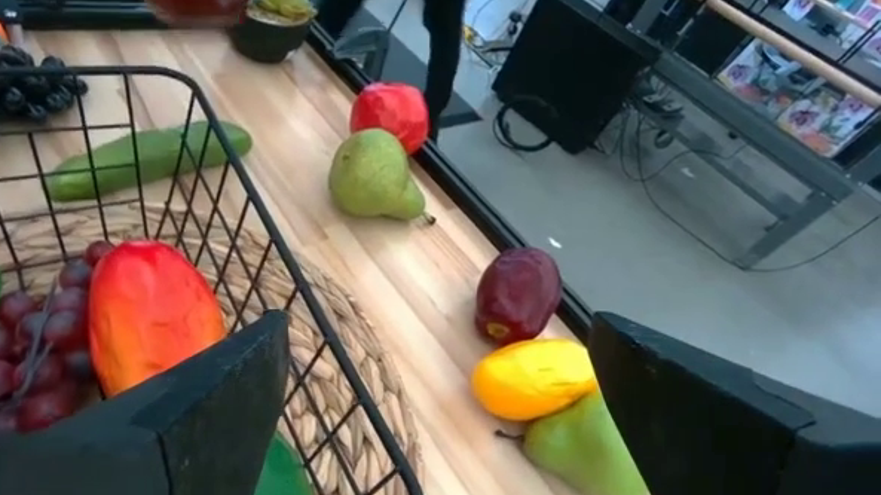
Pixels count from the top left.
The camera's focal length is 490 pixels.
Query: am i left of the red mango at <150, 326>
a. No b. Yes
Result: a.
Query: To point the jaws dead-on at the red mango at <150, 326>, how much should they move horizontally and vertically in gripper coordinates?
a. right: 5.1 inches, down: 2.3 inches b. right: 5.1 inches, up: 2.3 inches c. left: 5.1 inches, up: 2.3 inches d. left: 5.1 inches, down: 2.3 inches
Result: d.
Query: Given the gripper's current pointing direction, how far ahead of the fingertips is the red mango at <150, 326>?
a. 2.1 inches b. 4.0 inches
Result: b.
